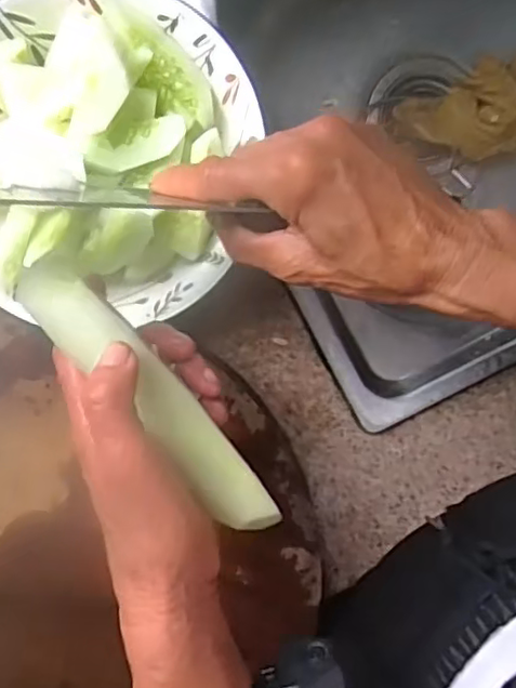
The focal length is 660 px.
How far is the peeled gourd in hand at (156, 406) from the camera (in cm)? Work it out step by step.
Edge pixels: (30, 267), (269, 527)
Real size ≈ 16.3 cm
Apparent size = √((269 − 30)² + (527 − 267)²) = 353 px
Distance = focal length × real size / apparent size = 660 × 16.3 / 353 = 30.5 cm
